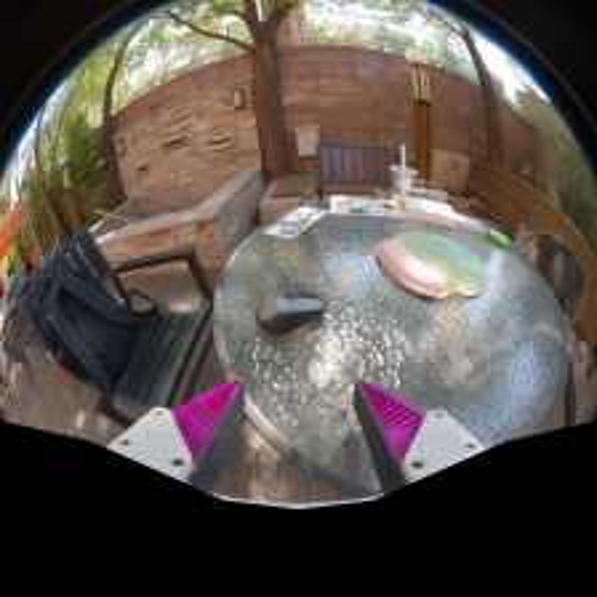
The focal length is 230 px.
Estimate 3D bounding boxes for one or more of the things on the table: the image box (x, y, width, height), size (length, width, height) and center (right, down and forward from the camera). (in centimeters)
- black computer mouse: [256, 288, 69, 48]; [8.5, 4.5, 3.5]; [-1.1, 1.8, 31.0] cm

